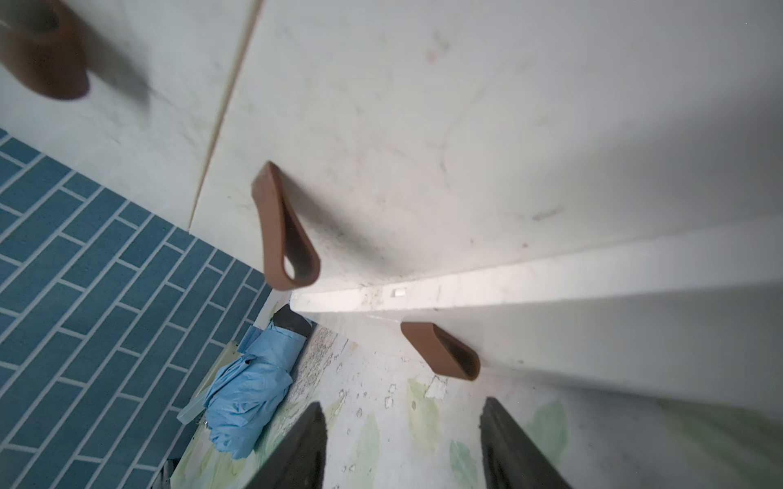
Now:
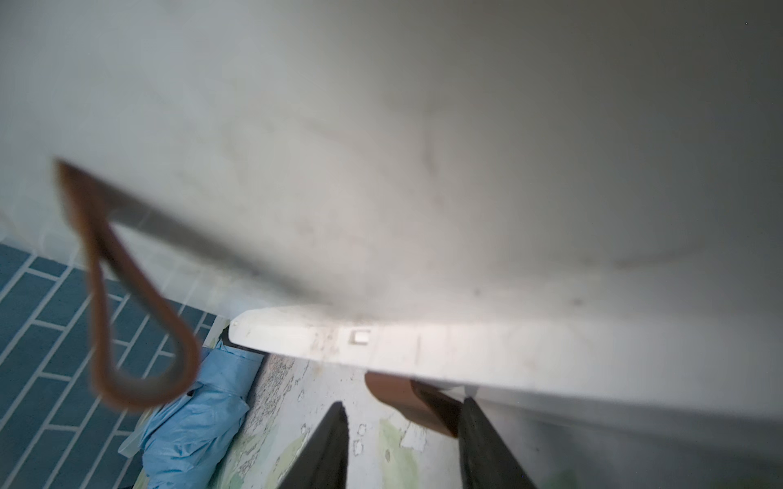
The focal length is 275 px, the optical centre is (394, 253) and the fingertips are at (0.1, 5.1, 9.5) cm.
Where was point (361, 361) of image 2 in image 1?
[399, 306]
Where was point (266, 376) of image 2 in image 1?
[308, 355]
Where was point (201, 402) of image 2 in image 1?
[255, 371]
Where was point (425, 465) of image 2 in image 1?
[445, 409]
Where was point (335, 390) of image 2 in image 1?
[370, 360]
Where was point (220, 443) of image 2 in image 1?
[268, 407]
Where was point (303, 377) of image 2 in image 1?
[341, 353]
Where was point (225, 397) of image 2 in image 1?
[274, 368]
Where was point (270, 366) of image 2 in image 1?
[311, 347]
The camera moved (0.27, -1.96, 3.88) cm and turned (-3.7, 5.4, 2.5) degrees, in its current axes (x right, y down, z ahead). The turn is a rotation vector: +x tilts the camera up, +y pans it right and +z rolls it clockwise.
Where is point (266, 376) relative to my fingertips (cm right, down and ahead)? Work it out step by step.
In image 1: (308, 355)
Lens distortion: small
With the camera's turn undone = (308, 355) rotated by (3.7, -5.4, -2.5) degrees = (285, 343)
Disparity in y = 343 - 376 = -33 px
Pixels from centre = 343 - 253 = 90 px
Depth = (focal length * move down - pixels from centre * move ahead) / disparity = (275 * (-1.96) - 90 * 3.88) / (-33) = (-539 - 349.2) / (-33) = -888.2 / (-33) = 26.9 cm
Right of the camera: about -12.6 cm
Down from the camera: about 11.2 cm
From the fingertips = (right, down, depth) - fingertips = (-12.6, 11.2, 26.9) - (0.1, 5.1, 9.5) = (-12.7, 6.1, 17.4) cm
Between the fingers? no
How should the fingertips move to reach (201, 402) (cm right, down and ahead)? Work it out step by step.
In image 1: (255, 371)
Lens distortion: small
With the camera's turn undone = (255, 371) rotated by (3.7, -5.4, -2.5) degrees = (230, 363)
Disparity in y = 363 - 402 = -39 px
Pixels from centre = 363 - 253 = 110 px
Depth = (focal length * move down - pixels from centre * move ahead) / disparity = (275 * (-1.96) - 110 * 3.88) / (-39) = (-539 - 426.8) / (-39) = -965.8 / (-39) = 24.8 cm
Right of the camera: about -17.5 cm
Down from the camera: about 12.6 cm
From the fingertips = (right, down, depth) - fingertips = (-17.5, 12.6, 24.8) - (0.1, 5.1, 9.5) = (-17.6, 7.5, 15.3) cm
Between the fingers? no
